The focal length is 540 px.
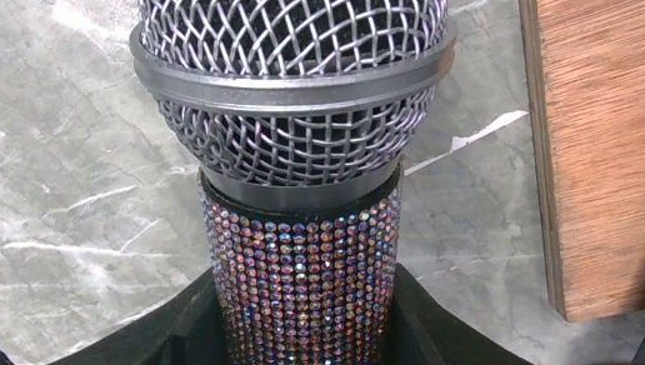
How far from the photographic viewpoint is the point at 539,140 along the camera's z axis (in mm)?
150

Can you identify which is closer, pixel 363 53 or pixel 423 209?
pixel 363 53

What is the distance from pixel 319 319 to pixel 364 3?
0.180 feet

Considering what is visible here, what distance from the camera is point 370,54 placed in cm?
7.1

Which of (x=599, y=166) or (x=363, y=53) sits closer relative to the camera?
(x=363, y=53)

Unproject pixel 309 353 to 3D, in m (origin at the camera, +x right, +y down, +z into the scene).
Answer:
(-0.002, 0.032, 0.101)

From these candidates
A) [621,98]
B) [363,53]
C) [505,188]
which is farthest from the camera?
[505,188]

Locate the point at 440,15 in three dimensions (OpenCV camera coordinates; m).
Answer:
(0.017, -0.024, 0.079)

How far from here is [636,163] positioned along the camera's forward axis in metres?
0.143

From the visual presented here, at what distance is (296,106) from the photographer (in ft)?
0.236

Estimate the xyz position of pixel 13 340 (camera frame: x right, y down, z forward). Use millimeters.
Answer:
(-107, 55, 187)

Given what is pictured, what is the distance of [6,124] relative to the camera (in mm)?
160

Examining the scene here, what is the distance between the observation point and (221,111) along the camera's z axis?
0.074 metres

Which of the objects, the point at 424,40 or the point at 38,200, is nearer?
the point at 424,40

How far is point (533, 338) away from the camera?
179 mm

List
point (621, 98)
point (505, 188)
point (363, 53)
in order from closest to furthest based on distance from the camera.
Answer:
point (363, 53)
point (621, 98)
point (505, 188)

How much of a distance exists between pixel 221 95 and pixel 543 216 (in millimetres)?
120

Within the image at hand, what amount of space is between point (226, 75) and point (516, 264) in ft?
0.423

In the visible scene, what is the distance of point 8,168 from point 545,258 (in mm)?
167

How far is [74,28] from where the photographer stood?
0.150m

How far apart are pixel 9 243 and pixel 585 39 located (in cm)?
17.8

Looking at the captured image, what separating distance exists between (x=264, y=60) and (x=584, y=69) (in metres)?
0.099

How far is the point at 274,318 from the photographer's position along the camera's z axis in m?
0.097
